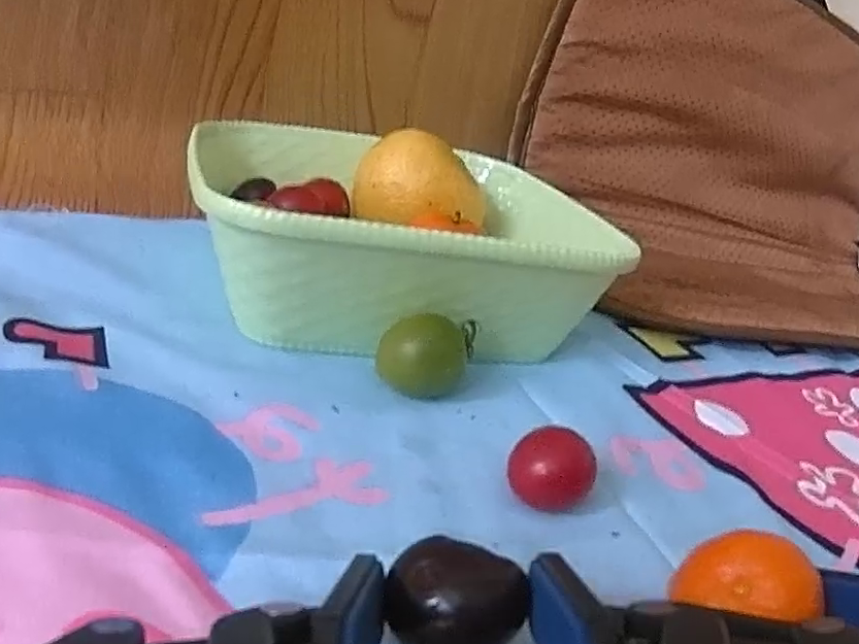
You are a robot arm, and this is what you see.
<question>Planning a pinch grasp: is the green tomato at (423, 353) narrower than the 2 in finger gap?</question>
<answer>Yes.</answer>
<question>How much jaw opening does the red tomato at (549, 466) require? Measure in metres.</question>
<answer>Around 0.025 m, I'd say.</answer>
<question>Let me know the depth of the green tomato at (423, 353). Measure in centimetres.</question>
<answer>25.0 cm from the camera.</answer>
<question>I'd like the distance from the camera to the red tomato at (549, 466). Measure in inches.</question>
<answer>Approximately 8.5 in.</answer>
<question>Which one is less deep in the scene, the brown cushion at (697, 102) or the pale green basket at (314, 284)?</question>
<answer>The pale green basket is in front.</answer>
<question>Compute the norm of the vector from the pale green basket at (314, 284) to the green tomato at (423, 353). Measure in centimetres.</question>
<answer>I get 4.3 cm.</answer>
